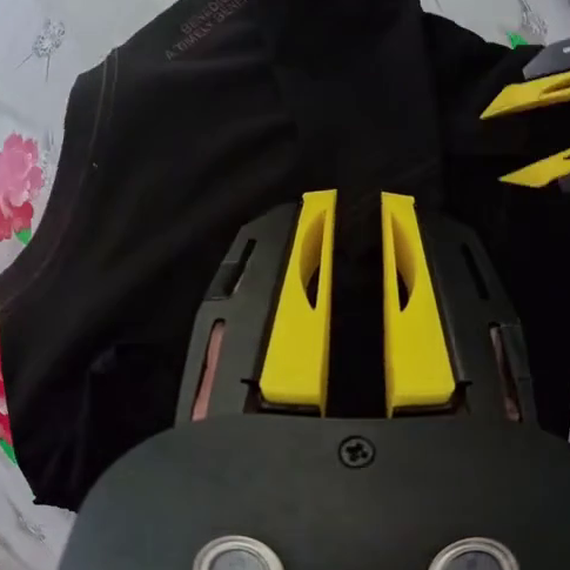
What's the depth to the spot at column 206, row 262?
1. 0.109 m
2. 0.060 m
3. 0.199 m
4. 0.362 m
3

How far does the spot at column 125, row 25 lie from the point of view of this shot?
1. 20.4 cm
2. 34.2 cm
1

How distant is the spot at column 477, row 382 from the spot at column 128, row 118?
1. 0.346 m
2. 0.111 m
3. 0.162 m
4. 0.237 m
4

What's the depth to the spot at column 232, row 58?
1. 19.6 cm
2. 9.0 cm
1

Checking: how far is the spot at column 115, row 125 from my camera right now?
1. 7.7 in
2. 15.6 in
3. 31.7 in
1

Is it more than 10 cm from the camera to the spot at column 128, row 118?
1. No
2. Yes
2

